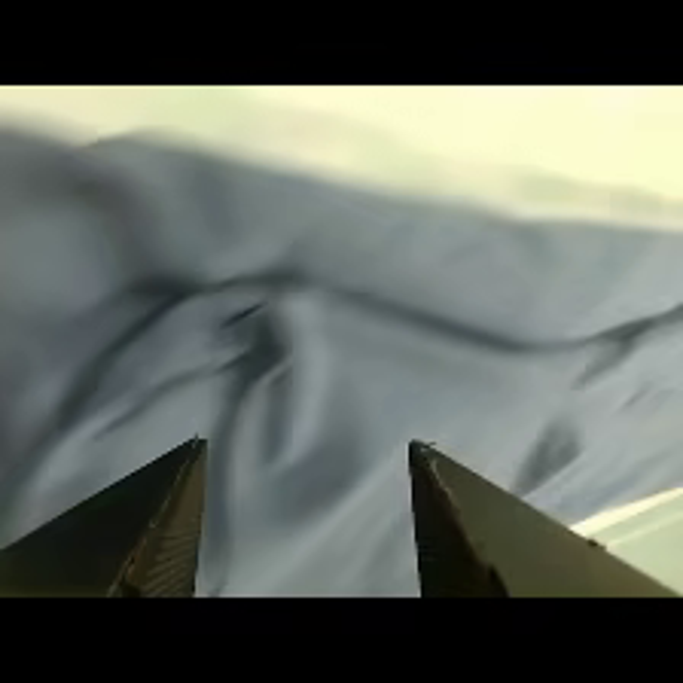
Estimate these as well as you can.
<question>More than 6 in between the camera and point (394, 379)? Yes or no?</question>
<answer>Yes</answer>
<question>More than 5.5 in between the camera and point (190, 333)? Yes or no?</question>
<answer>Yes</answer>
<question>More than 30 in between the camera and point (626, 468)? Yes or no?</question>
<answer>No</answer>
